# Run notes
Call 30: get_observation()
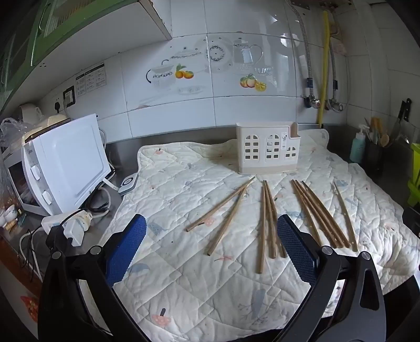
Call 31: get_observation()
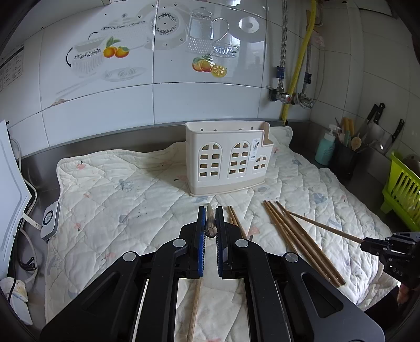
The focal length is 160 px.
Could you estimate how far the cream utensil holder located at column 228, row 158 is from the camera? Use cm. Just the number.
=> 31.4
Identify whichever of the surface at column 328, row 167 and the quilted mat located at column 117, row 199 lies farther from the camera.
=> surface at column 328, row 167
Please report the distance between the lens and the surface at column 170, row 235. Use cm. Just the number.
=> 25.1
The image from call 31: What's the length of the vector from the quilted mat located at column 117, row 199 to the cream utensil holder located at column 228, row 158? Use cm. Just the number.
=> 25.2
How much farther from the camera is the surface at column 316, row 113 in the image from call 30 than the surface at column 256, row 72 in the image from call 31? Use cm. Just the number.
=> 13.5
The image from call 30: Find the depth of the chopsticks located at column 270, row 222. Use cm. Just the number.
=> 28.7
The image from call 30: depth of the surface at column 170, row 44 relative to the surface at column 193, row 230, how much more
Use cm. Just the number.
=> 14.0
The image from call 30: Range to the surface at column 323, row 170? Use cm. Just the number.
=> 43.9
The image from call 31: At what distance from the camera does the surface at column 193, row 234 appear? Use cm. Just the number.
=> 8.5
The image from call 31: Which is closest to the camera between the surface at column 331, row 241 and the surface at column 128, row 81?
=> surface at column 331, row 241
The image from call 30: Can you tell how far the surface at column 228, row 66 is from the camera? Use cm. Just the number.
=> 48.5
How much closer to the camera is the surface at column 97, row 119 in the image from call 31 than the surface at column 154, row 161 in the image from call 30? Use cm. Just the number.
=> 25.9
